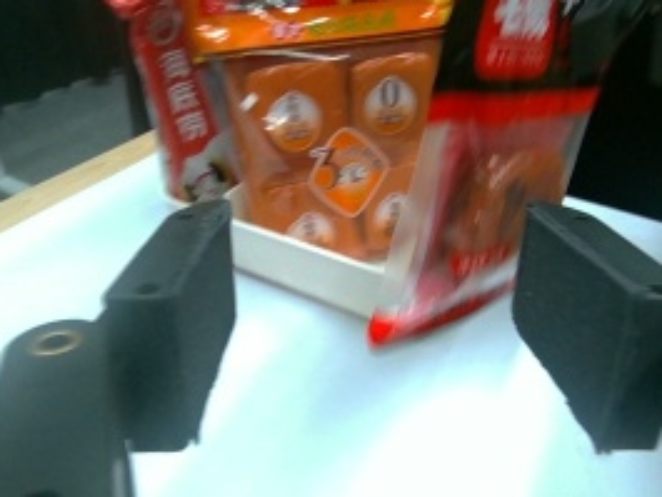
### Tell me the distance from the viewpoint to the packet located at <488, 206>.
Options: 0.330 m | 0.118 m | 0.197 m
0.197 m

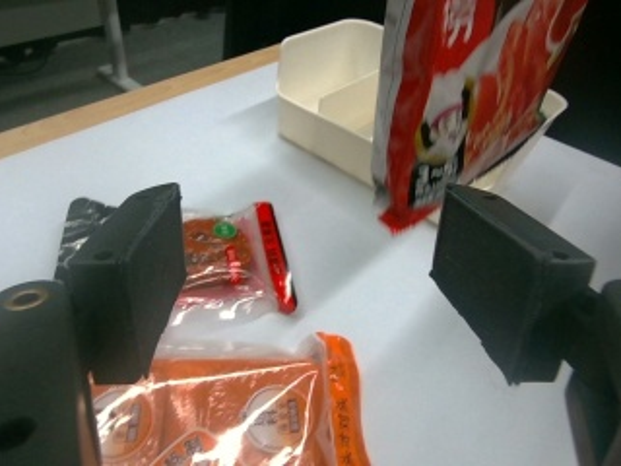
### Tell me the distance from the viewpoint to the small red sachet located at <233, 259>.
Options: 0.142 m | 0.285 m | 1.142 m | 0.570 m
0.285 m

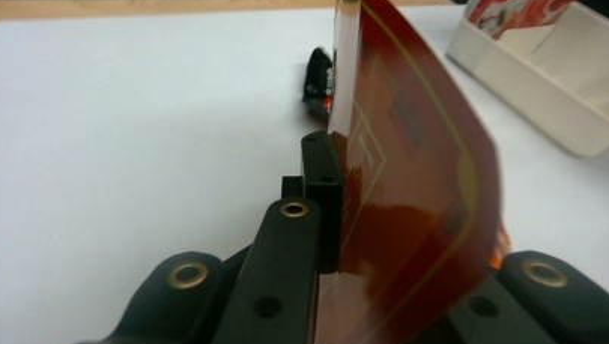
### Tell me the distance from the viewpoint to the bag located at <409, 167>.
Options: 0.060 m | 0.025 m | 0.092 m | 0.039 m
0.060 m

